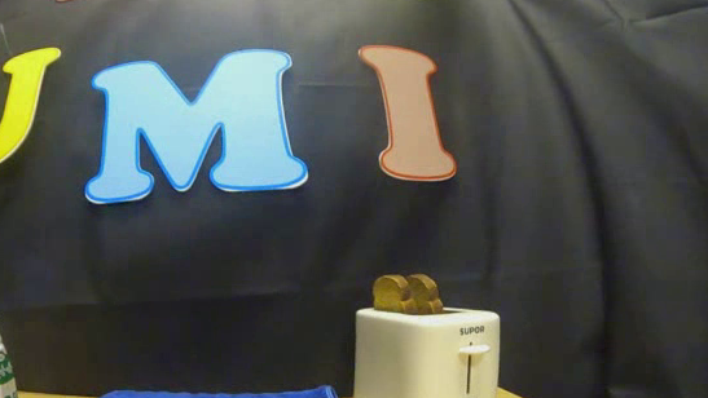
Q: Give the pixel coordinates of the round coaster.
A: not found
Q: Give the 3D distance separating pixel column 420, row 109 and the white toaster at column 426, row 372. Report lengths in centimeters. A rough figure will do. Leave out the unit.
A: 55
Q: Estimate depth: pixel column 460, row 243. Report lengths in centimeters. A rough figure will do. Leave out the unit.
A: 71
